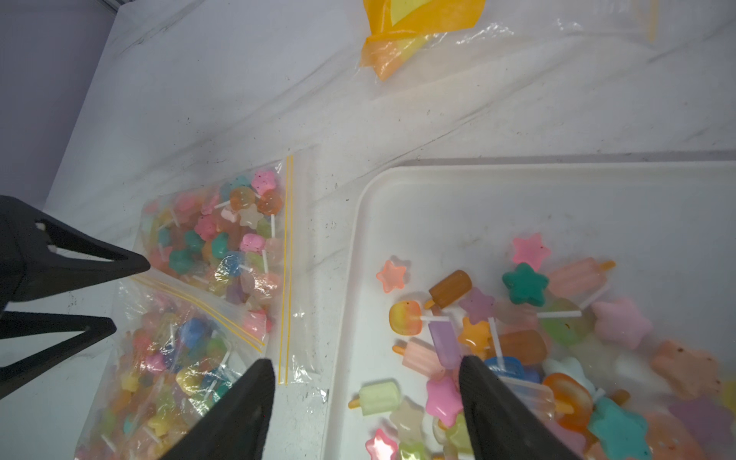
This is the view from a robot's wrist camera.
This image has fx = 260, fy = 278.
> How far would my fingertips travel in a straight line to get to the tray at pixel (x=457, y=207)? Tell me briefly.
approx 5 in
